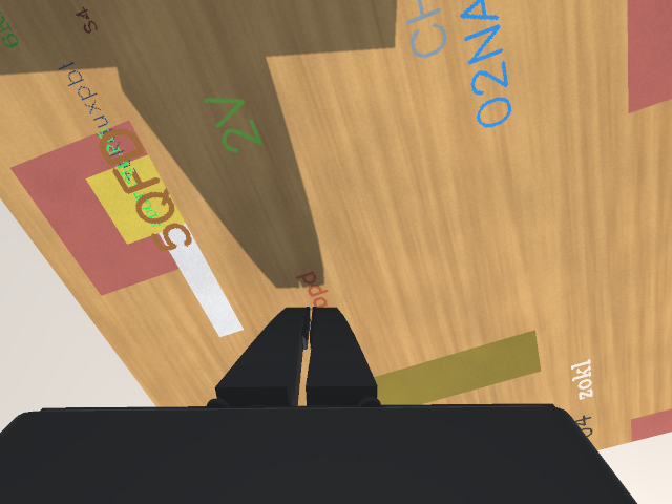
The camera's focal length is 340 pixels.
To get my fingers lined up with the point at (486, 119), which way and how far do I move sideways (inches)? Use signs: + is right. +2.3
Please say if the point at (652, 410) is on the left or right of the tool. right
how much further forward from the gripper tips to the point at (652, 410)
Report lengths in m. 0.011
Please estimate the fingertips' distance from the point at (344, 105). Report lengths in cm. 7.5
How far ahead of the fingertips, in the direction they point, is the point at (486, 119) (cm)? 1.0
